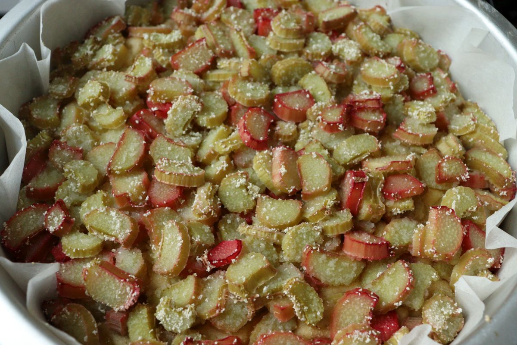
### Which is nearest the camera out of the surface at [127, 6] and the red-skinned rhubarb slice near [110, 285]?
red-skinned rhubarb slice near [110, 285]

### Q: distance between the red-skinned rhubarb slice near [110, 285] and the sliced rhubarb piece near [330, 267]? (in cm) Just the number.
9.5

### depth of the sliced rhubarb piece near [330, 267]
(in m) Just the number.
0.326

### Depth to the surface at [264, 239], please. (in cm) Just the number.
33.2

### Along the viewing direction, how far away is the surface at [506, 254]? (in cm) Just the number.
33.8

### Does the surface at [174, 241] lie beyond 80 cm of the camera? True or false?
false

